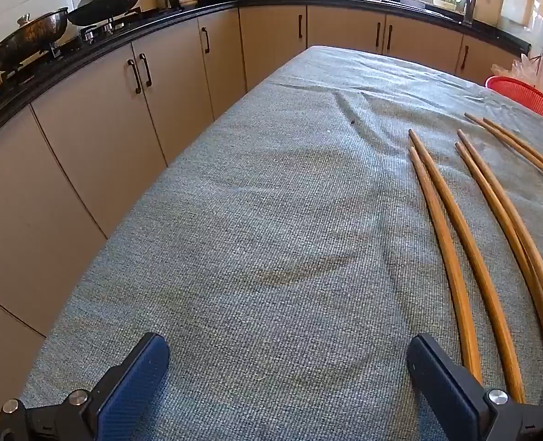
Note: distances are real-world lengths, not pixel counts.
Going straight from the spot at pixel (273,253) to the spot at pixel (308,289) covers 1.0 in.
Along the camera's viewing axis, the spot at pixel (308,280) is 4.9 in out.
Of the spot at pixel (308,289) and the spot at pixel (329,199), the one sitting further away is the spot at pixel (329,199).
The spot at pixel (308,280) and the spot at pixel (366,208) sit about 2.3 in from each other.
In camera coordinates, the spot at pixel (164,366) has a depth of 3.8 in.
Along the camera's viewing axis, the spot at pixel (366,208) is 6.1 in out.
